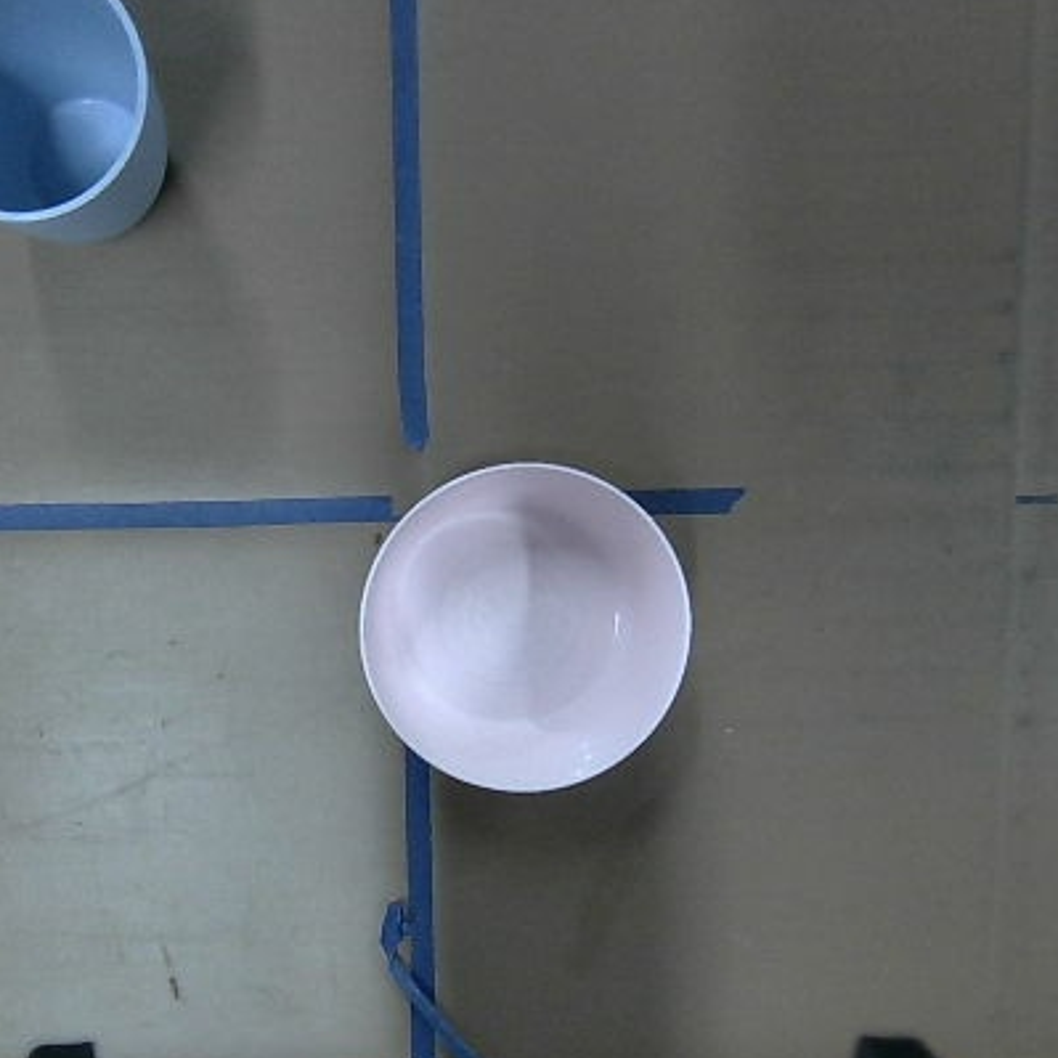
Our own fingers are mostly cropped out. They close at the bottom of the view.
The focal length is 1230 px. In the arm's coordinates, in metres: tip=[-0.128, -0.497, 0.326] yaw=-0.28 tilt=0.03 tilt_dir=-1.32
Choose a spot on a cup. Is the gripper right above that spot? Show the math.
Cup: pixel (17, 91)
Where the gripper would land: (407, 653)
Offset right in the picture ≈ -0.139 m
Offset up in the picture ≈ 0.207 m
Picture right, in the arm's axes = (cos(yaw), sin(yaw)) = (cos(-0.28), sin(-0.28)) = (0.961, -0.276)
Picture up, in the arm's axes = (-sin(yaw), cos(yaw)) = (0.276, 0.961)
Move = offset right × picture right + offset up × picture up = -0.139 × (0.961, -0.276) + 0.207 × (0.276, 0.961) = (-0.076, 0.237) m
New position = tip + move = (-0.128, -0.497) + (-0.076, 0.237) = (-0.204, -0.260) m
Distance to move = √((-0.076)² + 0.237²) = 0.249 m
Lined up (within 0.02 m)? 0.249 ≥ 0.02, so no
